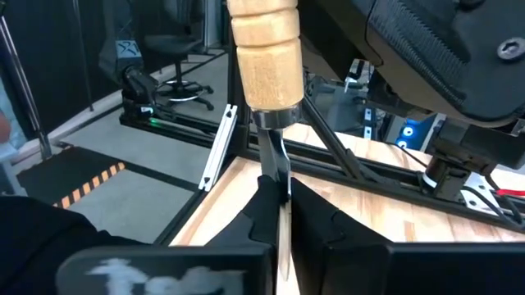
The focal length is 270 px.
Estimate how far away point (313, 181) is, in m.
0.472
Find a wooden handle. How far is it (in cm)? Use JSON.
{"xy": [265, 21], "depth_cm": 7.4}
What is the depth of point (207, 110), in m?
2.504
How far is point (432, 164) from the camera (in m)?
0.417
